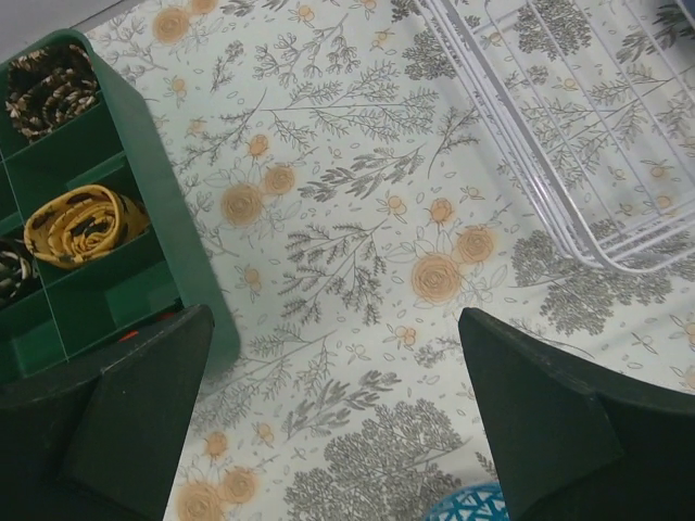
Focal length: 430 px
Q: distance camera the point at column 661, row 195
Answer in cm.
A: I'd estimate 32.1 centimetres.
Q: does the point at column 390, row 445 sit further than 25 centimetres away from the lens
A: Yes
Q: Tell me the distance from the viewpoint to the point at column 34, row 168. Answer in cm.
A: Roughly 37.6 centimetres from the viewpoint.
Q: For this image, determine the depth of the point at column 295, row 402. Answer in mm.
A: It's roughly 356 millimetres from the lens.
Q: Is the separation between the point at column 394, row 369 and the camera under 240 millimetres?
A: No
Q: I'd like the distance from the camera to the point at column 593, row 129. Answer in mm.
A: 335 millimetres, roughly.
